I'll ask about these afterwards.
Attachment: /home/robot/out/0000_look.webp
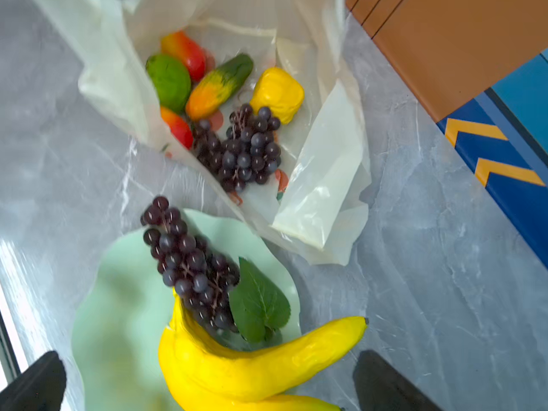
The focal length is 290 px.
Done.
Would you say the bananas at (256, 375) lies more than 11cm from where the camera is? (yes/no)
yes
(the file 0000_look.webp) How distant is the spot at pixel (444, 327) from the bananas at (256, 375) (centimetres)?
32.5cm
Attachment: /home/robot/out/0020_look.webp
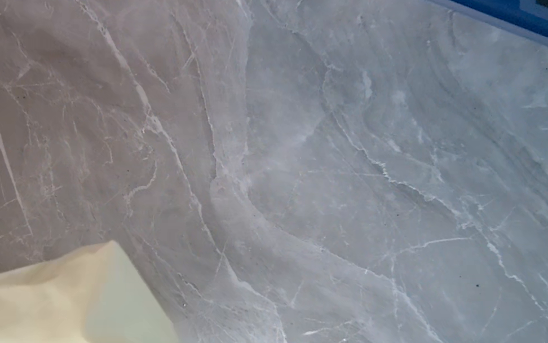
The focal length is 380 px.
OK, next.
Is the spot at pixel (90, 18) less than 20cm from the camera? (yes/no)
no
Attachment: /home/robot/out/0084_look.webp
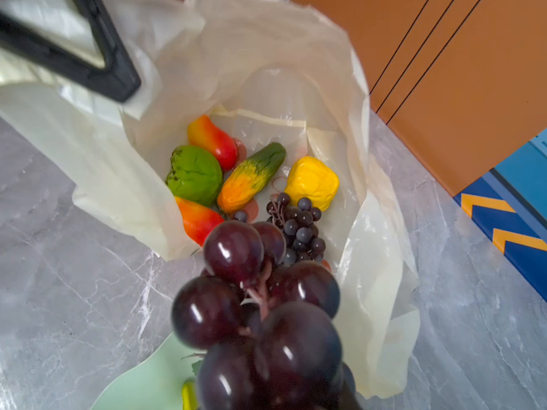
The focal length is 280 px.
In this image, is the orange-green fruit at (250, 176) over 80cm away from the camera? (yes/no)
no
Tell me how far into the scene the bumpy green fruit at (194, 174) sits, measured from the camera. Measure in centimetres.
33.3cm
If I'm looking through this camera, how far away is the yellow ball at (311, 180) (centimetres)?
37.5cm
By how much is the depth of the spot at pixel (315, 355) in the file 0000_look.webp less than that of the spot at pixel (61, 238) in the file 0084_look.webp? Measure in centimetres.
7.8cm
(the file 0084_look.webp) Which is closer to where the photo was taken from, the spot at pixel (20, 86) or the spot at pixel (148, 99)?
the spot at pixel (20, 86)
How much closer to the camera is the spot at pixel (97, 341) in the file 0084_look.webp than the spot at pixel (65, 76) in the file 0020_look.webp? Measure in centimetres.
4.6cm
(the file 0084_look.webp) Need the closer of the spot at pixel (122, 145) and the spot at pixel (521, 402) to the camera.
the spot at pixel (122, 145)
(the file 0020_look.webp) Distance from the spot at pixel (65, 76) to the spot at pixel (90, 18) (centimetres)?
5.7cm
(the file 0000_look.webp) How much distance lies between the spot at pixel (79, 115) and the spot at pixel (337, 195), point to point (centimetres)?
35.0cm
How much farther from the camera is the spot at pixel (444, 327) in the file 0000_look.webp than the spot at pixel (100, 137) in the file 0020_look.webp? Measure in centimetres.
14.1cm
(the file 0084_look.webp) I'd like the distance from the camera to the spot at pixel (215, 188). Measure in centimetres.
35.1cm
